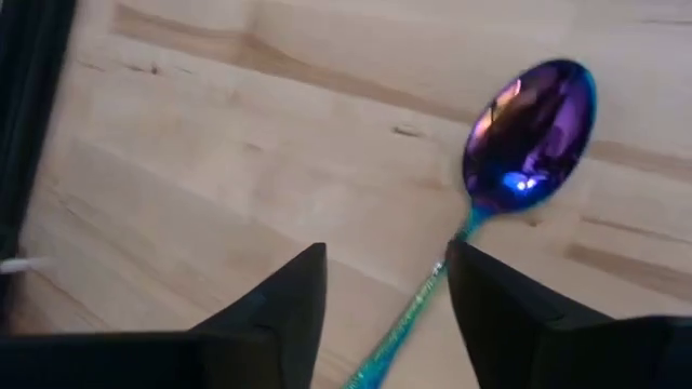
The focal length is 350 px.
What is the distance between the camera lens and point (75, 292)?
11.39 inches

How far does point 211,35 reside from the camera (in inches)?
9.43

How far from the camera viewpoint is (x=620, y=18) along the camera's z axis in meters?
0.147

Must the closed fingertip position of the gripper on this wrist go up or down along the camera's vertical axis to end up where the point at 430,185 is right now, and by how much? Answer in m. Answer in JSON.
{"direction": "up", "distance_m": 0.024}

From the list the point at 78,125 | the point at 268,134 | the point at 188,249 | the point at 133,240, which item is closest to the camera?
the point at 268,134

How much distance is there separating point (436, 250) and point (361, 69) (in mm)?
105

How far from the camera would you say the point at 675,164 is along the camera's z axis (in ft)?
0.453

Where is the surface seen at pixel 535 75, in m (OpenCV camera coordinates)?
(0.071, -0.047, 0.135)

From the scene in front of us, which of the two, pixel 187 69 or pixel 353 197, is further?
pixel 187 69

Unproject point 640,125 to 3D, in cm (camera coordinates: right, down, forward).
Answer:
(11.8, -2.9, 14.3)

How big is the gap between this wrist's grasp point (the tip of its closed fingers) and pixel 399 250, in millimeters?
74

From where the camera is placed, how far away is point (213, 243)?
0.759 ft

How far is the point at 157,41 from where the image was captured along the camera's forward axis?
0.262 metres

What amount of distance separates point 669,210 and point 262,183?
0.651 ft

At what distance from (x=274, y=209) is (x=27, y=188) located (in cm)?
27.0

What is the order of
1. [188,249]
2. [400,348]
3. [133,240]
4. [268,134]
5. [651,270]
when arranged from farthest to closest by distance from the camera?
1. [133,240]
2. [188,249]
3. [268,134]
4. [400,348]
5. [651,270]

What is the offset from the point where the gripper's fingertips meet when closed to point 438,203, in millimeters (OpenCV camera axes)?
(32, -15, 65)

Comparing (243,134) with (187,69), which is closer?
(243,134)

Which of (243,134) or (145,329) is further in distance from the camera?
(145,329)

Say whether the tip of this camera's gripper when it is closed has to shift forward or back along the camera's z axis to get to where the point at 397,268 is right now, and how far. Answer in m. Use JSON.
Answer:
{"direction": "forward", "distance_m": 0.072}

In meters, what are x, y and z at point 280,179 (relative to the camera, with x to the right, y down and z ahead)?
(-0.043, -0.010, 0.212)

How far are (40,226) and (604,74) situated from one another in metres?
0.430

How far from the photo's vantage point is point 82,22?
0.987ft

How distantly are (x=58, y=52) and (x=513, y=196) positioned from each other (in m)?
0.385

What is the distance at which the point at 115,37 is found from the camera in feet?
0.926

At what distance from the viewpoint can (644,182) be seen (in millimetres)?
142

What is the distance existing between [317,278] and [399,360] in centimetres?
11.8
